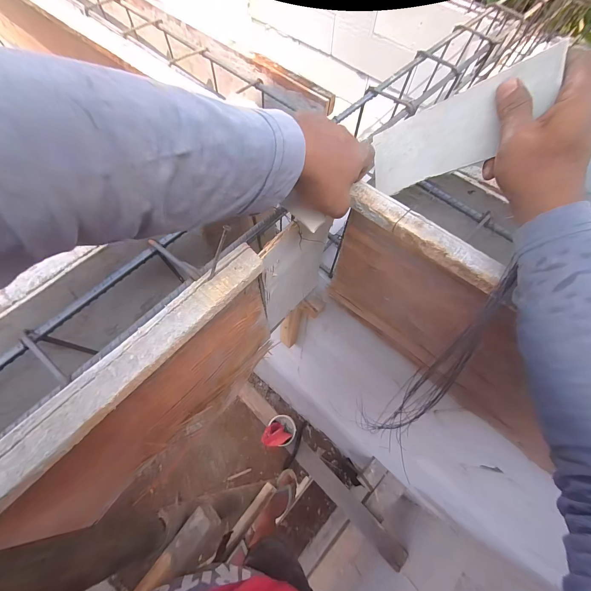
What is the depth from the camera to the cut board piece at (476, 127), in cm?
29.7
